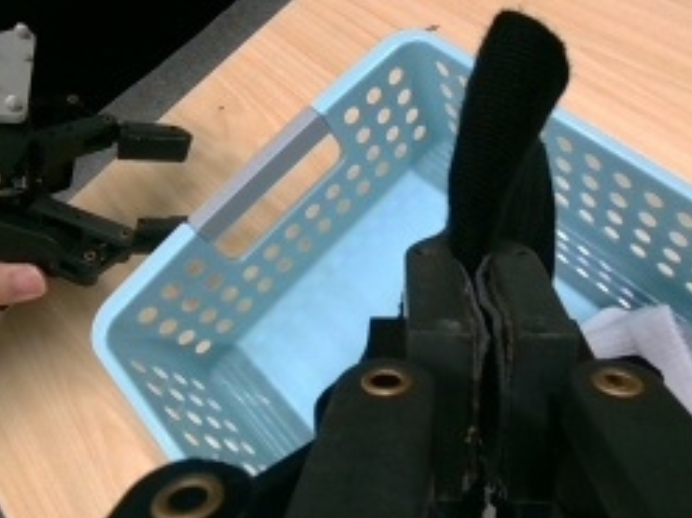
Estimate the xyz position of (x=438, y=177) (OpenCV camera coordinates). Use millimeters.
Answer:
(53, -47, 344)

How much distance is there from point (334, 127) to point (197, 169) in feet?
0.489

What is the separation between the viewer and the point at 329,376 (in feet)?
1.049

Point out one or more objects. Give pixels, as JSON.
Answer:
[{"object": "black cloth", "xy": [502, 133]}]

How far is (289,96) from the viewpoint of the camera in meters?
0.414

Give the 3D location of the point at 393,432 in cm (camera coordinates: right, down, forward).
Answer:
(0.5, 1.8, 6.3)

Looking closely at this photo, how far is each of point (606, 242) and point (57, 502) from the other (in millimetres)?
317

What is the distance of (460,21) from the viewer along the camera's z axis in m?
0.393

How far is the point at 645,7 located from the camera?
351 mm

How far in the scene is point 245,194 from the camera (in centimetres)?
28.8

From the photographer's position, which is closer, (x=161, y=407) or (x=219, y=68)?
(x=161, y=407)

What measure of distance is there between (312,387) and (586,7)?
285 millimetres

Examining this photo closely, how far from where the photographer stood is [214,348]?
33.2cm

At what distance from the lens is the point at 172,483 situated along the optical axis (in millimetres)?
61

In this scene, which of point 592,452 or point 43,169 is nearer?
point 592,452

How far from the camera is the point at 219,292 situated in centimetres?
31.1

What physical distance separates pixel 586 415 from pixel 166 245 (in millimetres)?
245

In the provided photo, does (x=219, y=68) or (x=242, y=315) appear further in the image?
(x=219, y=68)
